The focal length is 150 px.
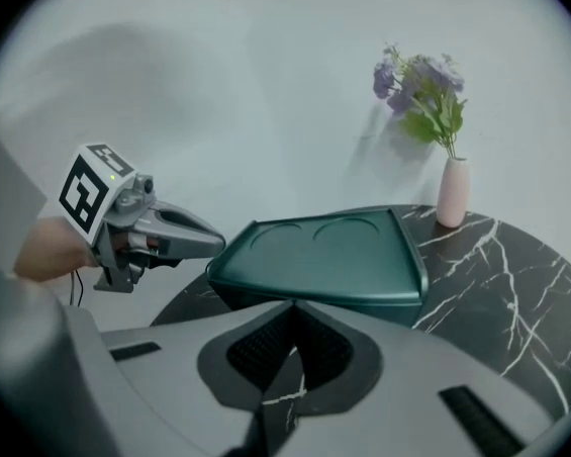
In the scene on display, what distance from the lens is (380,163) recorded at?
12.11 inches

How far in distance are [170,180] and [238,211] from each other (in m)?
0.183

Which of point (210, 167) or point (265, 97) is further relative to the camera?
point (265, 97)

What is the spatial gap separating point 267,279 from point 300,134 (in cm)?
40.4

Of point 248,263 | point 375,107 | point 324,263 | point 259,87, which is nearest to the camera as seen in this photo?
point 324,263

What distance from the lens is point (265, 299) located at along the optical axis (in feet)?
0.505

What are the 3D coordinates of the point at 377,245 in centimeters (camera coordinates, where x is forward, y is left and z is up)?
(14.5, -9.7, -1.8)

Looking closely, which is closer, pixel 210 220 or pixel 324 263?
pixel 324 263

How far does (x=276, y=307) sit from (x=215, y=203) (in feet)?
1.073

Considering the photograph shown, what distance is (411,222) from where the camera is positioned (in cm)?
25.3

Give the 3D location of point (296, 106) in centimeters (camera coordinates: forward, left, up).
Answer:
(35.1, -2.6, 33.6)

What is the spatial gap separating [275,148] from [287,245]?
0.393 meters

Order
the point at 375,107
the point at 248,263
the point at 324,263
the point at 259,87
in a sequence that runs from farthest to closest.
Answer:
the point at 259,87 → the point at 375,107 → the point at 248,263 → the point at 324,263

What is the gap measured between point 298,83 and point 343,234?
0.412 m

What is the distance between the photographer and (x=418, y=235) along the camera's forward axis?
0.219 metres

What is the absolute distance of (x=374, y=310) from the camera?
0.108 metres

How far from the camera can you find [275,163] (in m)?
0.479

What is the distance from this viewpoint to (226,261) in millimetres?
212

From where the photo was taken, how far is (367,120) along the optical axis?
274 mm

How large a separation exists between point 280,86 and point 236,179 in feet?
0.985

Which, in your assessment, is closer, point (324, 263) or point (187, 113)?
point (324, 263)

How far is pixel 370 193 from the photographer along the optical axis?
14.26 inches

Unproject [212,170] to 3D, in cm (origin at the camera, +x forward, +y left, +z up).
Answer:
(33.7, 17.7, 13.8)
